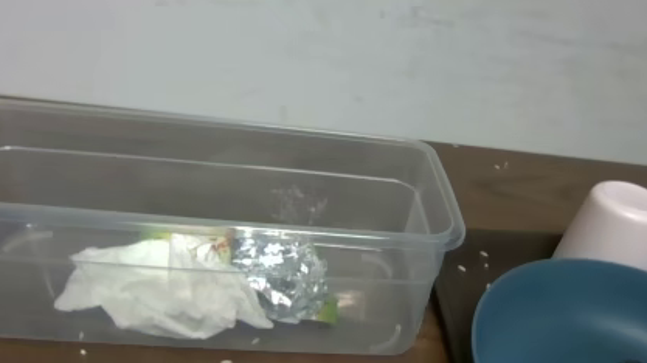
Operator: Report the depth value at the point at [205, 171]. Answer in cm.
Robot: About 37.2cm
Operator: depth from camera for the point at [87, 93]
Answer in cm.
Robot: About 60.3cm
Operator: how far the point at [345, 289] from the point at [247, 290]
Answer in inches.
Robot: About 2.1in
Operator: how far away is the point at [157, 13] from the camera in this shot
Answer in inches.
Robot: About 21.9in
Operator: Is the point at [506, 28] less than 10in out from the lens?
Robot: No
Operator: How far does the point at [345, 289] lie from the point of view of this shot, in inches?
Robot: About 10.9in
